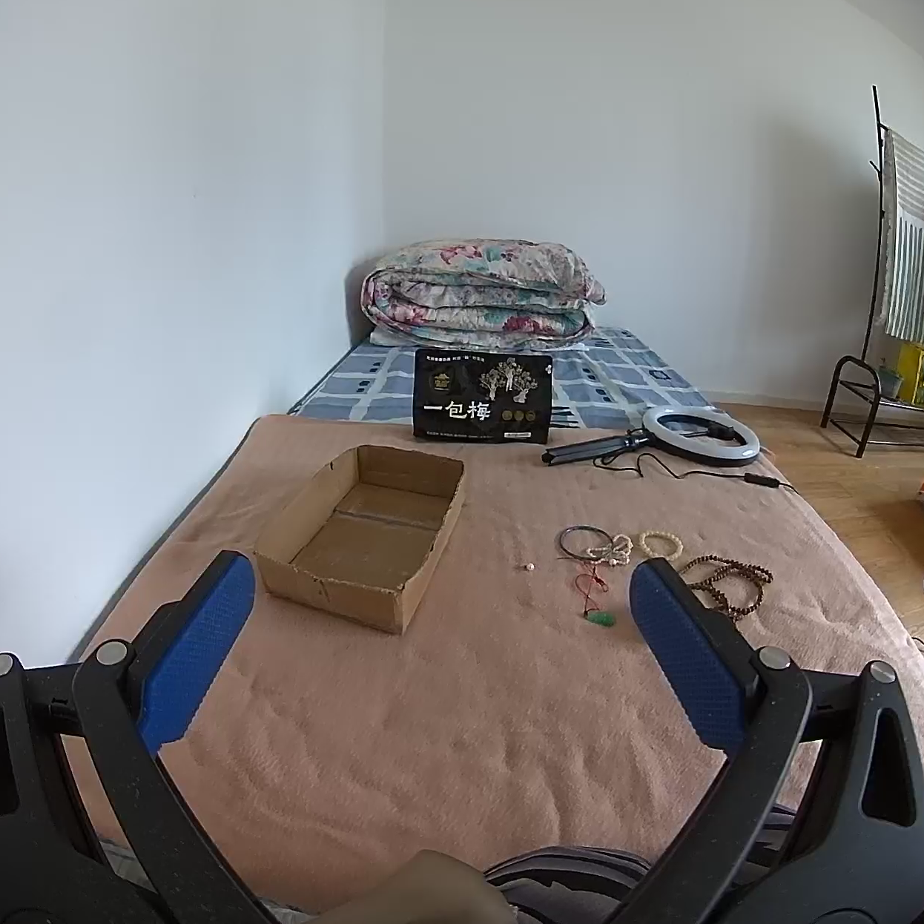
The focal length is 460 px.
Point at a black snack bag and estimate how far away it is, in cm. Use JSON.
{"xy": [470, 397], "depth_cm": 76.7}
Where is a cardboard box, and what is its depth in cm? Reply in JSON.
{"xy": [354, 547], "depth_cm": 52.3}
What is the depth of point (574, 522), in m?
0.577
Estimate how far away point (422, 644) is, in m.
0.400
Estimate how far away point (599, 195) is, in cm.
158.3
